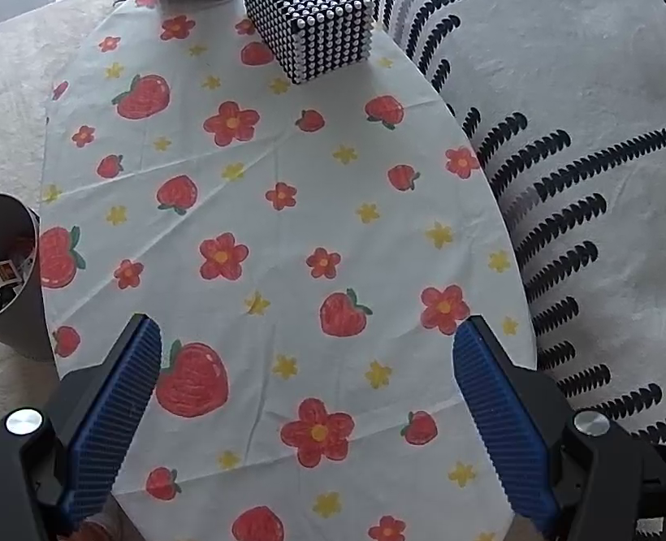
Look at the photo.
Between the point at (157, 427) and the point at (606, 511), what's the distance? Give it in cm. A rough figure will do. Return JSON.
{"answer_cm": 47}
Checking: how far is the point at (19, 250) from my camera right now? Give it in cm. A rough figure will do. Return JSON.
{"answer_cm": 81}
Taking depth into account, what's the distance between the point at (604, 296) and the point at (438, 232)? Give it in cm. A rough figure will do. Return JSON.
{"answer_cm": 21}
Looking at this photo, would you say the point at (421, 14) is nearer to the camera than the point at (157, 427)? Return JSON.
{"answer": false}
Could you estimate how far the point at (604, 296) is from the camera? Give it in cm. A rough figure will do. Return JSON.
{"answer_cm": 52}
At what distance from the camera does the point at (606, 511) appear? Give it in cm. A rough figure will do. Return JSON.
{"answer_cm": 7}
From the point at (19, 250), how far is the point at (421, 14)? Give it in cm. A rough figure will do. Return JSON.
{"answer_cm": 82}
